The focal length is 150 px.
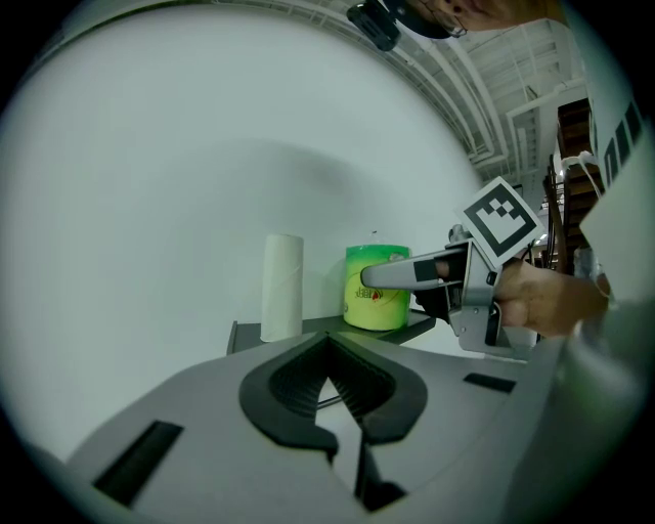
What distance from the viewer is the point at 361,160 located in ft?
0.949

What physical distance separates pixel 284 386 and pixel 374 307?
13.4 centimetres

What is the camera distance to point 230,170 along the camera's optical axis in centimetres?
17.3

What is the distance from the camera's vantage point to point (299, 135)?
22.6 centimetres

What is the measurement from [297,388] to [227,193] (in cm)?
21.8

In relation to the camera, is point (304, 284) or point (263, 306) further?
point (304, 284)

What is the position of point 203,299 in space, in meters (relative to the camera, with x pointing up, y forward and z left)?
(-0.045, 0.150, 0.146)

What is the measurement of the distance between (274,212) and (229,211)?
5.9 centimetres

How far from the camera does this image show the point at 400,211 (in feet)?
1.084

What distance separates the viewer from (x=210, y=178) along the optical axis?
160mm

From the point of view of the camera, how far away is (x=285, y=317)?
0.130m

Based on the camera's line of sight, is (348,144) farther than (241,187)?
Yes

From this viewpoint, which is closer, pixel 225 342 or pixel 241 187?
pixel 225 342

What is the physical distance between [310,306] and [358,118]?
0.453m

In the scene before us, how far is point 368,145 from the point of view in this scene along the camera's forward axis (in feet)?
1.009

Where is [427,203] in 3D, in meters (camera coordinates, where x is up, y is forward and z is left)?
(0.174, 0.403, -0.299)

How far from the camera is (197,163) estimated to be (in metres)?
0.151
